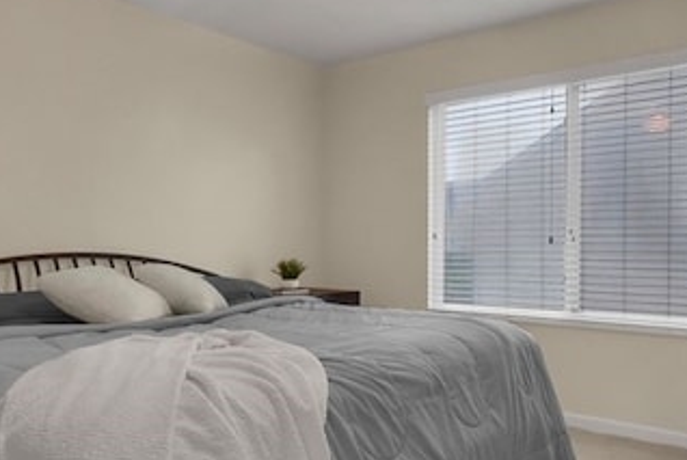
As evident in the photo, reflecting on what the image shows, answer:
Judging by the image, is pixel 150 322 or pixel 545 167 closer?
pixel 150 322

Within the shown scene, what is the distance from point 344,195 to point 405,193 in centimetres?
54

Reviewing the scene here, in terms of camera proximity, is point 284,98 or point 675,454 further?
point 284,98

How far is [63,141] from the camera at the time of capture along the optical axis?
3.45m

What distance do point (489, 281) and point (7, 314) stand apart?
3.07 metres

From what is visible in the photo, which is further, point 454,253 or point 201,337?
point 454,253

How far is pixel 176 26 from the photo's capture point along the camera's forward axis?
161 inches

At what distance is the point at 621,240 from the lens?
3.96 m

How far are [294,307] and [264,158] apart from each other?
1743mm

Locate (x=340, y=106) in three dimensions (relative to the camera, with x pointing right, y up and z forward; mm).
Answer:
(-43, 971, 5149)

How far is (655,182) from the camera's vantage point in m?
3.86

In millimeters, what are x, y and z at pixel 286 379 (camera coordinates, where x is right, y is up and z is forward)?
(-141, -360, 1516)

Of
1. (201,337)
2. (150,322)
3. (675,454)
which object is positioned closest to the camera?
(201,337)

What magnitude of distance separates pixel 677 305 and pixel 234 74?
10.4 feet

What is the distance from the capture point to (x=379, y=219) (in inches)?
194

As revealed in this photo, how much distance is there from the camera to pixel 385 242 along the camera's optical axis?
489 cm

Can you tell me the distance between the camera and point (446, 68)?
4608 millimetres

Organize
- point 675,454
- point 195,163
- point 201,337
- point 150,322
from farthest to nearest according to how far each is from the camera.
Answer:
point 195,163, point 675,454, point 150,322, point 201,337

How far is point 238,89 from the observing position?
4.53 metres

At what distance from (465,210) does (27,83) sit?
2919 millimetres

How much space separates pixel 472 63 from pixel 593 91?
0.82 m

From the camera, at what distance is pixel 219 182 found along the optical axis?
435 centimetres

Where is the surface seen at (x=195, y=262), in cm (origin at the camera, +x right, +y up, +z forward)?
(-99, -22, 415)
